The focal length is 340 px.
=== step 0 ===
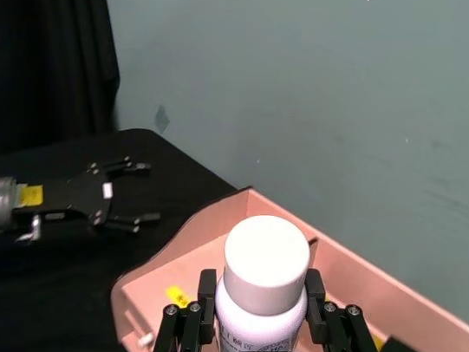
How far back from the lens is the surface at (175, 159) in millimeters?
772
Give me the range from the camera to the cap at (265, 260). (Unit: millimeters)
132
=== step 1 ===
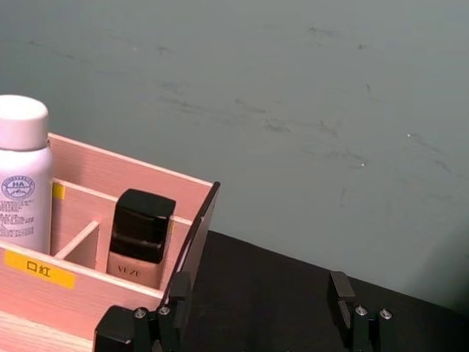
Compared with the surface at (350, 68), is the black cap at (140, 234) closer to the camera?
yep
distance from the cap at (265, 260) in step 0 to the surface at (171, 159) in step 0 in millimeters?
657
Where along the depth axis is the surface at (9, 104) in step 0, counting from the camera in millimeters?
923
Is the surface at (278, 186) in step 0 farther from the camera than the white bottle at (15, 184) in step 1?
yep
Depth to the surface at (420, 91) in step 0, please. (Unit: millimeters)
377
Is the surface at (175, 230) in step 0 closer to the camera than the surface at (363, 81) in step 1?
nope
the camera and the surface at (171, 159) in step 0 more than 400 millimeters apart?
yep
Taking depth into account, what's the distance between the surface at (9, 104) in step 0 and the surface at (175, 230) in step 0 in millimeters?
686
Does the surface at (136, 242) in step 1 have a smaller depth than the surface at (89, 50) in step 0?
yep
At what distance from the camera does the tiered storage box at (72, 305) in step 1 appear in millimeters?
234
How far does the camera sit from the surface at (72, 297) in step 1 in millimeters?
231
